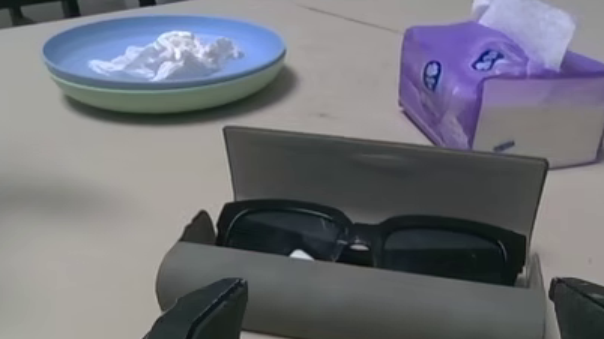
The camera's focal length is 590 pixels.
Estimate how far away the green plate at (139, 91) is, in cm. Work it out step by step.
True span ≈ 14.8 cm
Endpoints: (68, 96), (269, 83)
Span in the image = √((269 - 68)² + (96 - 83)²) = 201 px
Depth = focal length · true span / span in the image = 590 · 14.8 / 201 = 43.4 cm
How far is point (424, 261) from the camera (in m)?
0.248
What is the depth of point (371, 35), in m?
0.642
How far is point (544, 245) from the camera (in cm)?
30.0
